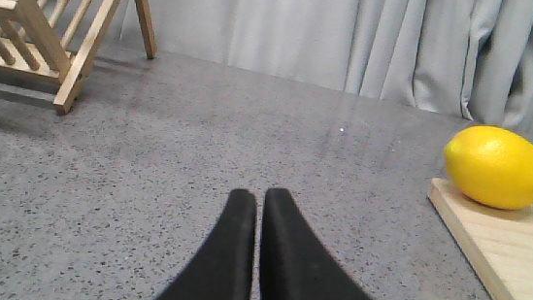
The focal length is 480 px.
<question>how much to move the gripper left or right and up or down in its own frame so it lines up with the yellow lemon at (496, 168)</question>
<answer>Right: 7.3 inches and down: 4.7 inches.</answer>
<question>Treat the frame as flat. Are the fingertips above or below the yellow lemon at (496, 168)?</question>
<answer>Below.</answer>
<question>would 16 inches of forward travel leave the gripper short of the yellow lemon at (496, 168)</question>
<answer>Nope.</answer>
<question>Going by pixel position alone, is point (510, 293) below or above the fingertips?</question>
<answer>Below.</answer>
